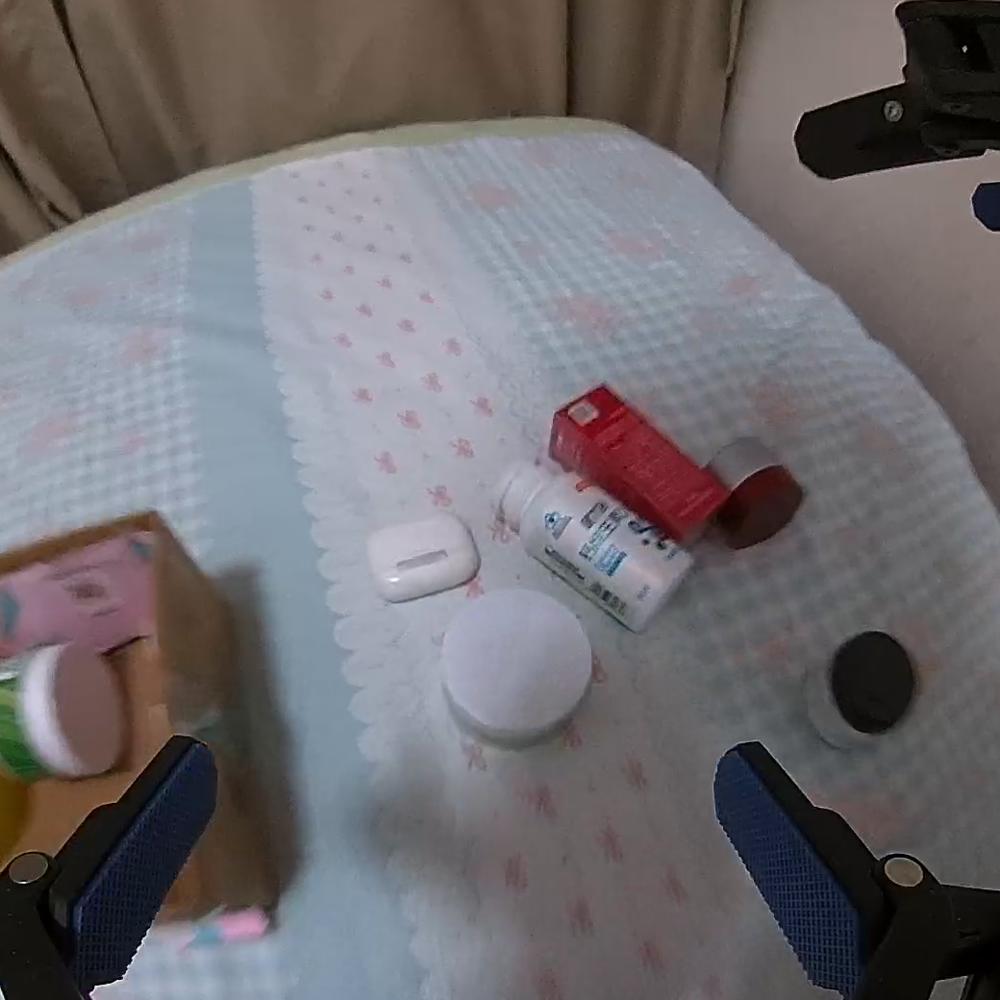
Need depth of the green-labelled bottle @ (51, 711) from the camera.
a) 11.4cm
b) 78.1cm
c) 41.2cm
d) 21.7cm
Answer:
d
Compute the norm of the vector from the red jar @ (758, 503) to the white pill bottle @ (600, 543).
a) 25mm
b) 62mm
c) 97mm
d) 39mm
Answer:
c
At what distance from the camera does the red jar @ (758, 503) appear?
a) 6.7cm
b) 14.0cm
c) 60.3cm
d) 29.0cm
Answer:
d
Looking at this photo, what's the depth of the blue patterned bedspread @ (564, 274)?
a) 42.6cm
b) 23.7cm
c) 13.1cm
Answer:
a
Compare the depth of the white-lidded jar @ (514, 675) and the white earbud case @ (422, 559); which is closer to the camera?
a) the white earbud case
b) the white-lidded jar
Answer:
b
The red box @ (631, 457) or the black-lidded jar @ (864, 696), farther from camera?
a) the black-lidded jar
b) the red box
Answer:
b
